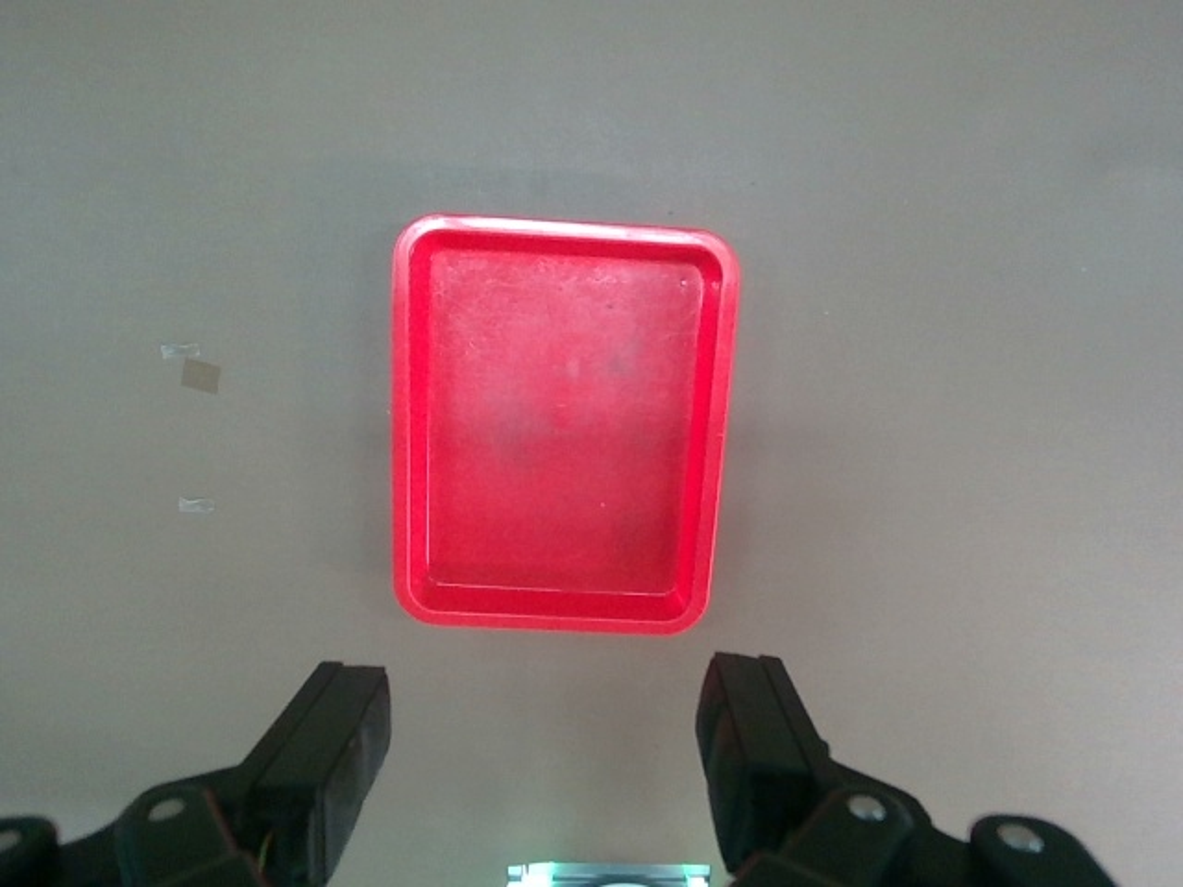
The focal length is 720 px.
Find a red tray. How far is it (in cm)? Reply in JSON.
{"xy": [564, 350], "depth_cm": 58.2}
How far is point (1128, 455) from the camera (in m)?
0.61
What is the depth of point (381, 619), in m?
0.63
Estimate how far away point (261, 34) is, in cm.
53.1
